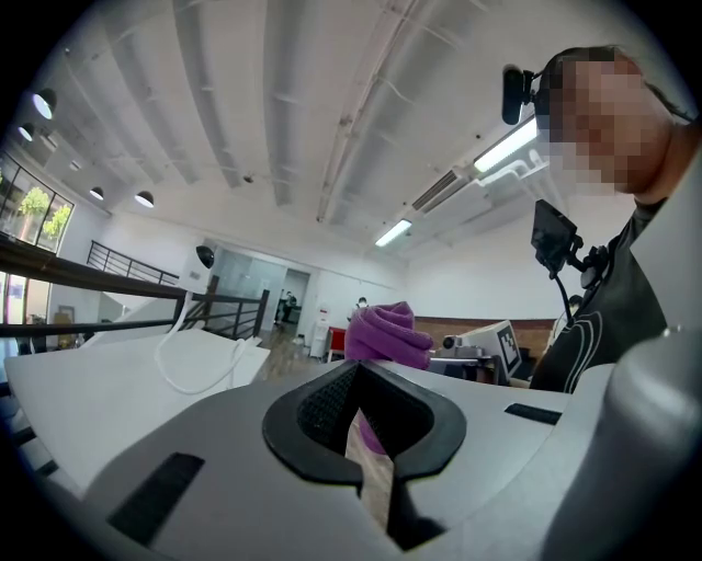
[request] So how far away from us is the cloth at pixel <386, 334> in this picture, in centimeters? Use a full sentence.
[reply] The depth of the cloth at pixel <386, 334> is 14.4 cm.
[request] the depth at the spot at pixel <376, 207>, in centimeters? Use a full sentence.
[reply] From the lens, the spot at pixel <376, 207> is about 368.8 cm away.
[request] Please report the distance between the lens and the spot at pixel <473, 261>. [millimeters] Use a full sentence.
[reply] The camera is separated from the spot at pixel <473, 261> by 3050 mm.
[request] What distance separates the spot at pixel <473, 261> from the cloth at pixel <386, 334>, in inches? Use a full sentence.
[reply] The estimated distance from the cloth at pixel <386, 334> to the spot at pixel <473, 261> is 149.6 in.
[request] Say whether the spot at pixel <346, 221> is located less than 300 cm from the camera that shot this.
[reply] no
